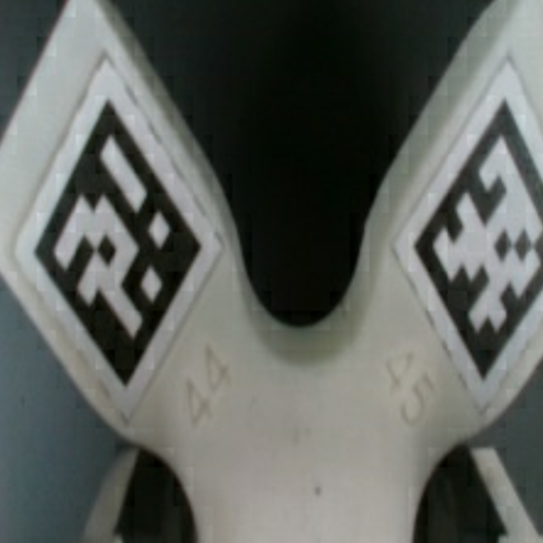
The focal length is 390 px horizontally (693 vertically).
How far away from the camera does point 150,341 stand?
0.217 feet

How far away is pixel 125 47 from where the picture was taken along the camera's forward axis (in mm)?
61

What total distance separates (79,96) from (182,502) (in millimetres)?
42

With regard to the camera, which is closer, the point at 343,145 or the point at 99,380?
the point at 99,380

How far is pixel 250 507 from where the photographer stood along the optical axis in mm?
69

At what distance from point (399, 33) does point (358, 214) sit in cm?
2.7

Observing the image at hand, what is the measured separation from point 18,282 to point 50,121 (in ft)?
0.05

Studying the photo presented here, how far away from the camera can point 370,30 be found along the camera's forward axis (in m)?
0.10

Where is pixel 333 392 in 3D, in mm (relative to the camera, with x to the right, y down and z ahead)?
(11, 12, 67)

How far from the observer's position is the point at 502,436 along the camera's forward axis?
0.379 ft

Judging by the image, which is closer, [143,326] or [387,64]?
[143,326]

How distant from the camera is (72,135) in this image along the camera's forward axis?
6.2 centimetres

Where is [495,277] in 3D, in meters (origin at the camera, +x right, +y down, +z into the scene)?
(0.038, 0.001, 0.066)

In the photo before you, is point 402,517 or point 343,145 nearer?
point 402,517

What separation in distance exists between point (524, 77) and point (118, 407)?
7.4 centimetres

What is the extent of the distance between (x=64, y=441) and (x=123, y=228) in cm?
6.9

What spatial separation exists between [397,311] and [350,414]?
1.3 cm

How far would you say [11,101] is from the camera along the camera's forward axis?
100 millimetres

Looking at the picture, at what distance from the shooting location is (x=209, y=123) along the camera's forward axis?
101 mm

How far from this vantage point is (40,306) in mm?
65

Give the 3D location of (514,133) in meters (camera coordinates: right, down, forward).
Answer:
(0.040, -0.013, 0.063)
